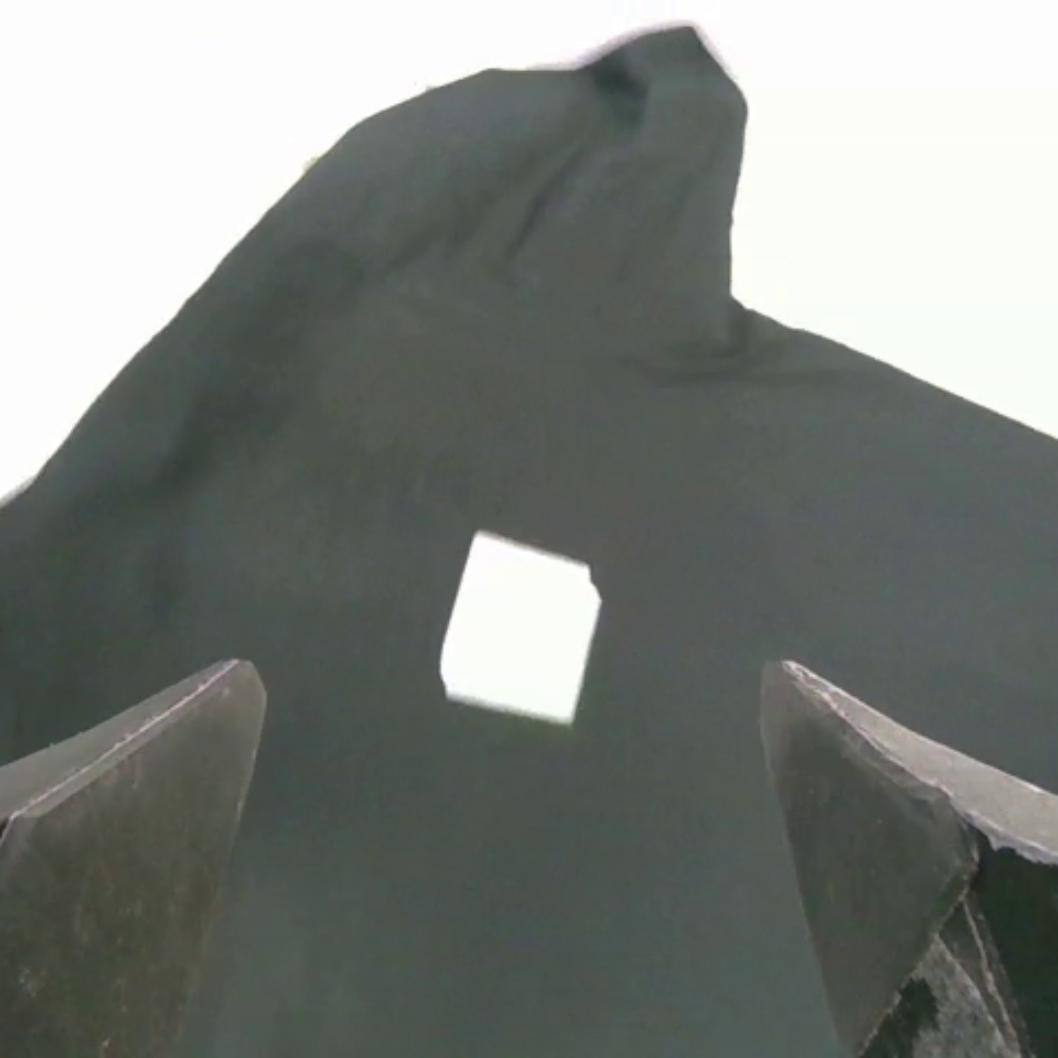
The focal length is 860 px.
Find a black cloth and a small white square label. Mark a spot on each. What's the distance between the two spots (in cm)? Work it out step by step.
Black cloth: at (479, 329), depth ≈ 32.4 cm
Small white square label: at (519, 640), depth ≈ 32.1 cm
Difference across the image ≈ 11.8 cm
Depth difference = 32.4 - 32.1 = 0.3 cm
Total distance = √(difference across the image² + depth difference²) = √(11.8² + 0.3²) = 11.8 cm
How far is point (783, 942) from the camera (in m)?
0.35
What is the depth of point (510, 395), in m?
0.33
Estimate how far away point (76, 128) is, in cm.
28.3
